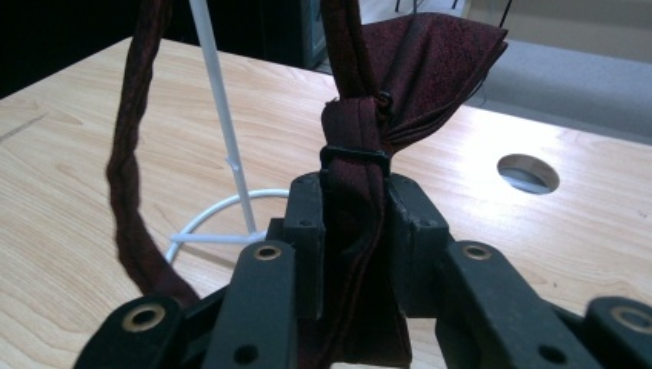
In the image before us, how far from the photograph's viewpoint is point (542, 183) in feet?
0.924

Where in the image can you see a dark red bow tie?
(362,145)

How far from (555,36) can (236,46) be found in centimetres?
119.7

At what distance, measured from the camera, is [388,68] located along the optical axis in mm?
123

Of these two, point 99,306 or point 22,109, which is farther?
point 22,109

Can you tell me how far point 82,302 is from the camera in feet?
0.695

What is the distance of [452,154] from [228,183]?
7.88 inches

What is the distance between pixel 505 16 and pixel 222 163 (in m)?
1.177

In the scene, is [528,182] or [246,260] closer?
[246,260]

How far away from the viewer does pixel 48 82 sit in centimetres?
40.9

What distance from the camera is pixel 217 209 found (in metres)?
0.259

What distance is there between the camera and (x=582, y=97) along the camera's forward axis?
5.022 feet

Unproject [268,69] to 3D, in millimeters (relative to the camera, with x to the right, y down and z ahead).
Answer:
(-71, -142, 416)

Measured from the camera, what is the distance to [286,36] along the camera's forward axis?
1.418 metres

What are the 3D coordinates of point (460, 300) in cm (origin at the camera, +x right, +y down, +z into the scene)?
(2.5, 2.2, 6.3)

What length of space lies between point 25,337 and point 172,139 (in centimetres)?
18.8

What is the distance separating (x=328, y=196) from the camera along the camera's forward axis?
0.098 m

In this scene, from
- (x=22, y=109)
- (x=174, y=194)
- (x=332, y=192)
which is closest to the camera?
(x=332, y=192)
